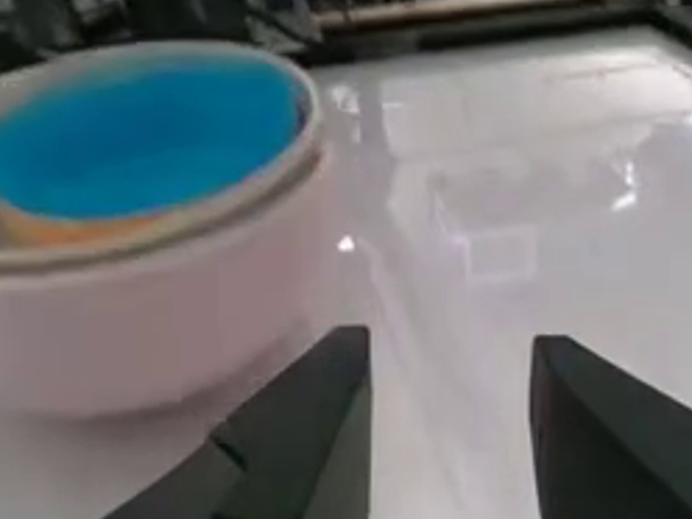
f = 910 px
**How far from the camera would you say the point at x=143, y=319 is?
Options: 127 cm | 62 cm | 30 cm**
30 cm

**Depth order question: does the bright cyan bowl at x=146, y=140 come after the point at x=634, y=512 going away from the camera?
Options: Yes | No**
Yes

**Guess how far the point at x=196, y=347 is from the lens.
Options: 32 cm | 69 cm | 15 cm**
32 cm

